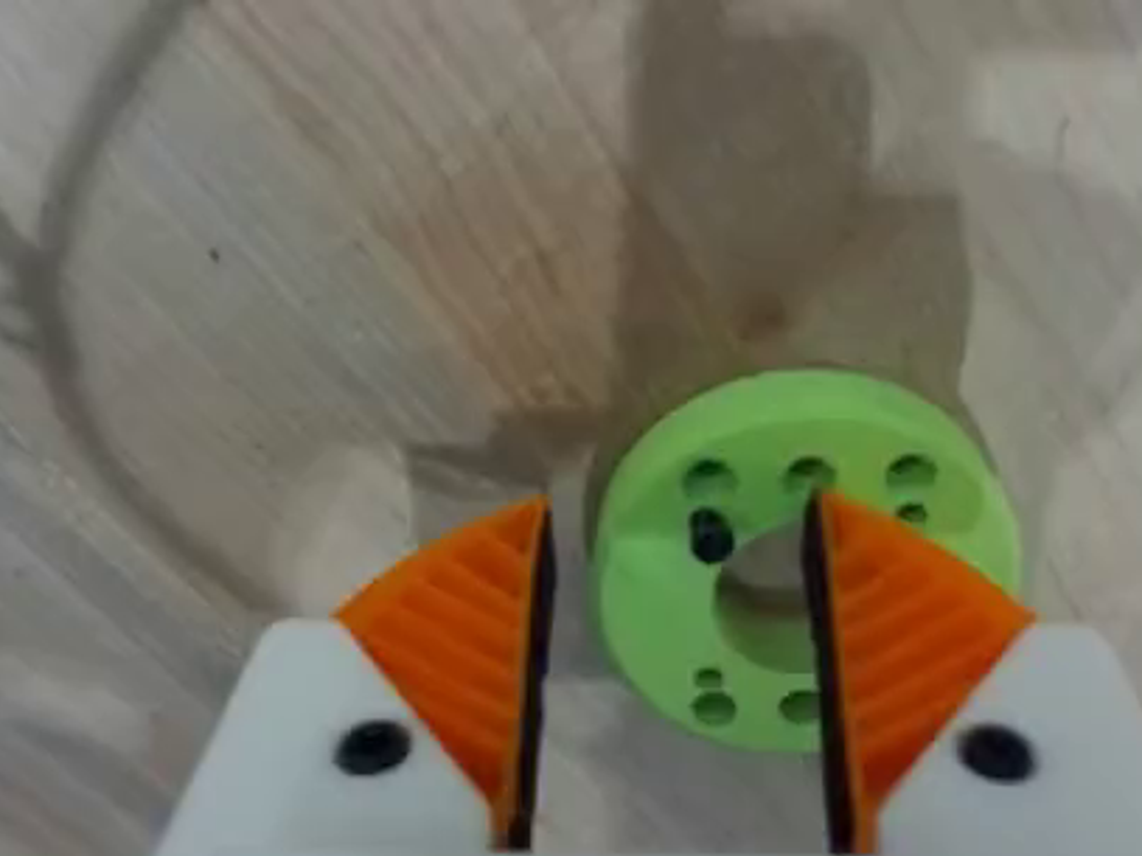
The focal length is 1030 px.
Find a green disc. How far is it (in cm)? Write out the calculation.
Pixel: (789, 433)
Edges: (626, 671), (949, 419)
Span in the image = √((949 - 626)² + (671 - 419)²) = 410 px
Actual span ≈ 8.4 cm
Distance = focal length × actual span / span in the image = 1030 × 8.4 / 410 = 21.1 cm
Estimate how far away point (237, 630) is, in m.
0.24
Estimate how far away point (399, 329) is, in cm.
20.3
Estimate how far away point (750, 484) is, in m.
0.21
